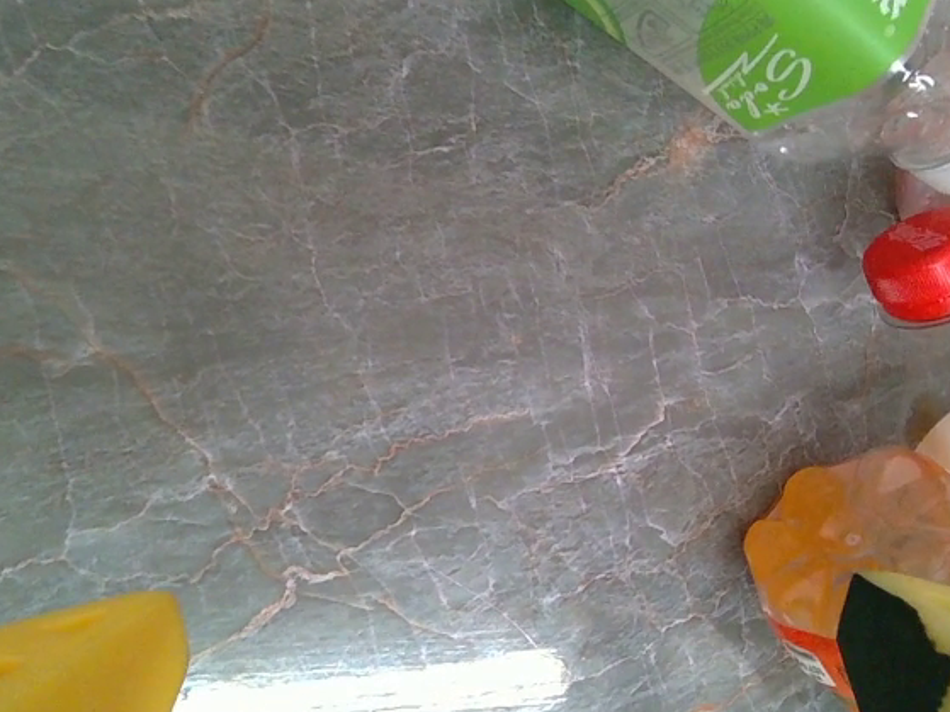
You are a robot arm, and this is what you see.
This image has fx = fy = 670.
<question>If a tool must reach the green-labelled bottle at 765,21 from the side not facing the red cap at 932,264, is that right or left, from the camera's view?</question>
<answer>left</answer>
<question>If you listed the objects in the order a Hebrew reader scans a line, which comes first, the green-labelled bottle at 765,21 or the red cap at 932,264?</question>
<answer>the red cap</answer>
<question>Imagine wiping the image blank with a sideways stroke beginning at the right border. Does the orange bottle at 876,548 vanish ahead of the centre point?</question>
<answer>yes</answer>
